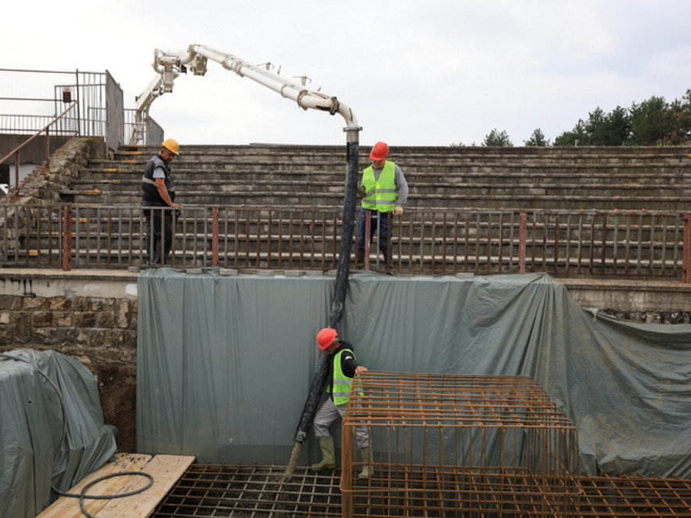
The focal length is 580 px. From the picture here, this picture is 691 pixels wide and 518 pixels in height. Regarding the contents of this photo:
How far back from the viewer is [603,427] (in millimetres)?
6530

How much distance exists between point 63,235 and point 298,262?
311cm

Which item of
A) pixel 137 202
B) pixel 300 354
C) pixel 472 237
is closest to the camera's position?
pixel 300 354

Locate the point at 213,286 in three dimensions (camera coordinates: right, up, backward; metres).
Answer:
(-1.57, -0.32, -6.89)

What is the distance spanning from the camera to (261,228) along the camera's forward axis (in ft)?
31.9

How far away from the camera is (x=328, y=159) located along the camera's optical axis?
12620 mm

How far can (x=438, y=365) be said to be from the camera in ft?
22.2

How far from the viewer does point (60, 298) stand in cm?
709

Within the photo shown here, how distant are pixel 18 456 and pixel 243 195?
6.24m

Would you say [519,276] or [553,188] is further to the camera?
[553,188]

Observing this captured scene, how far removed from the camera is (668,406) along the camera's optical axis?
21.3 feet

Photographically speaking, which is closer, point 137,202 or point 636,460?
point 636,460

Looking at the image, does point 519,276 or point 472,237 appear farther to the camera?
point 472,237

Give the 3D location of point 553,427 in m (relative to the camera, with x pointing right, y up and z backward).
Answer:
(1.70, -1.38, -4.80)

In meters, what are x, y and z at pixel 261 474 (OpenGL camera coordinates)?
(-0.97, -2.49, -6.67)

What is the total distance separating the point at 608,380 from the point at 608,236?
9.90 feet

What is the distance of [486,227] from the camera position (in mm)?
8960

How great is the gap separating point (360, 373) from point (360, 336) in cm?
71

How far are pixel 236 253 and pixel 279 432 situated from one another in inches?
87.4

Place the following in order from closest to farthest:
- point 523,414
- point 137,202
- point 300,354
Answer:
point 523,414 < point 300,354 < point 137,202

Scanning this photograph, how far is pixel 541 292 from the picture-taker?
6.58 meters

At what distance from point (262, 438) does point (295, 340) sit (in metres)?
1.24

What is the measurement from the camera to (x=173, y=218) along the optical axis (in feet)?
23.2
